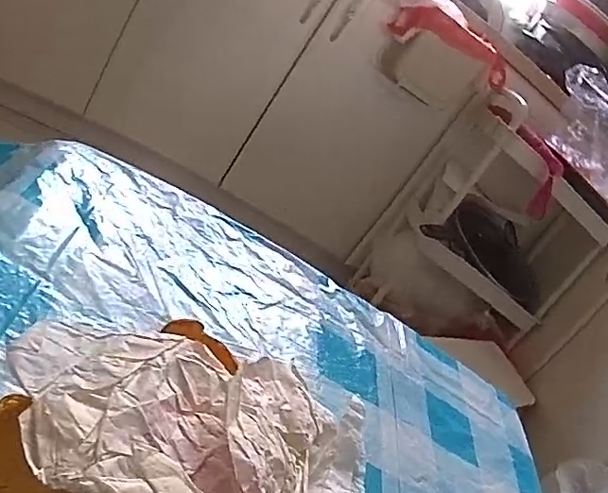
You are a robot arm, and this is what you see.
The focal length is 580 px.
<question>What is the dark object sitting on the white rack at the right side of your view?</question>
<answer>A dark pot or pan</answer>
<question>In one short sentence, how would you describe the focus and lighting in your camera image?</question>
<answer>The image is slightly soft, with strong glare on the shiny table cover and dimmer surroundings.</answer>
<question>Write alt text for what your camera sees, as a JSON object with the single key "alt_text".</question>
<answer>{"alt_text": "Tilted view of a table with a shiny blue and white checked cover and a crumpled pale item on it, with light cabinets and a white rack behind."}</answer>
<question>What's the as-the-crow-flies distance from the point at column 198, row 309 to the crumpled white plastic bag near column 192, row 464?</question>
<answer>6.2 inches</answer>
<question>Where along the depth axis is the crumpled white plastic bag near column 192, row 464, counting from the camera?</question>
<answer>8.2 inches</answer>
